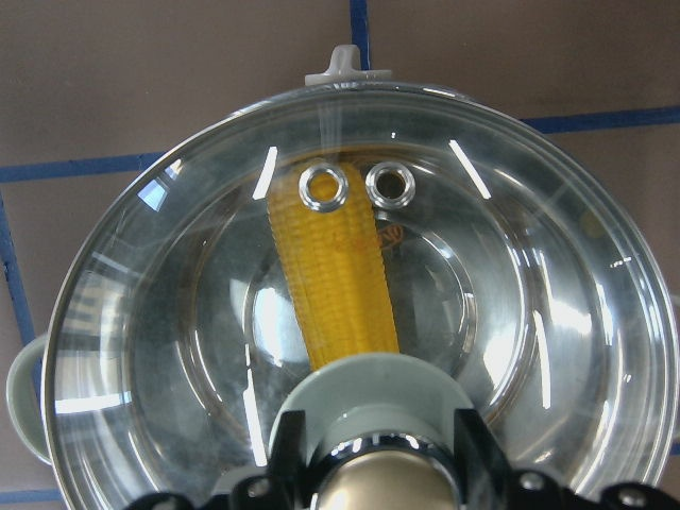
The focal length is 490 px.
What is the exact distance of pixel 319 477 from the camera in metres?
0.135

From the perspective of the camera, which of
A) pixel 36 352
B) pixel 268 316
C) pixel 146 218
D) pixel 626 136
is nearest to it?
pixel 146 218

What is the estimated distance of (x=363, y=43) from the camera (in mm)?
290

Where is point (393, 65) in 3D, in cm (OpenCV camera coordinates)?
(2.8, -11.1, 29.3)

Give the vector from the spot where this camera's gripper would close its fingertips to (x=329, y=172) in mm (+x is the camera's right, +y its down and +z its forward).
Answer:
(-18, -94, 48)

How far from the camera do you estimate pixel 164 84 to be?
0.296 m

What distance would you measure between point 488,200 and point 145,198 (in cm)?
14.9

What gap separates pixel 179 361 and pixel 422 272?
0.141m

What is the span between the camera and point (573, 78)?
0.295 meters

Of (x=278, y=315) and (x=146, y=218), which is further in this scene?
(x=278, y=315)

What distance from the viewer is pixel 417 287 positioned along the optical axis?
0.289m

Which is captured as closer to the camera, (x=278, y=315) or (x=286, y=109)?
(x=286, y=109)

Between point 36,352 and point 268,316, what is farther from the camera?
point 268,316

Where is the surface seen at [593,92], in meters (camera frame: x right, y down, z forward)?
(0.150, -0.096, 0.297)

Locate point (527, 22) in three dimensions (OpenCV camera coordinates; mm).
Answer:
(106, -134, 287)

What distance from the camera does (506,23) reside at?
0.944 feet

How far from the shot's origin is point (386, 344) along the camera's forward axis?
23.5cm

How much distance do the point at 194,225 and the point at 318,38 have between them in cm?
15.1

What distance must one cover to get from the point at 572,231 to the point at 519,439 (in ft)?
0.381

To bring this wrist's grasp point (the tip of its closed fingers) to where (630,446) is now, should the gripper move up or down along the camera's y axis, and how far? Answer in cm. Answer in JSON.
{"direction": "down", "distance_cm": 2.1}

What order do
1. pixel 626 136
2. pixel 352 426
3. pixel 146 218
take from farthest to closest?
pixel 626 136 > pixel 146 218 > pixel 352 426

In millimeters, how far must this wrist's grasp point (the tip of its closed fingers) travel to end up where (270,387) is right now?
140

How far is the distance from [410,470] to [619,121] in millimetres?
265

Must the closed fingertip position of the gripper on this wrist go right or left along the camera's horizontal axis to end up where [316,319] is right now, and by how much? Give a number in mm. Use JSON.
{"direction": "left", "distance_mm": 25}

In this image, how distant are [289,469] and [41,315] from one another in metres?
0.285

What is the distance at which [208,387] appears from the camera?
26.2cm

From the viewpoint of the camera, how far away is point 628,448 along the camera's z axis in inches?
8.02
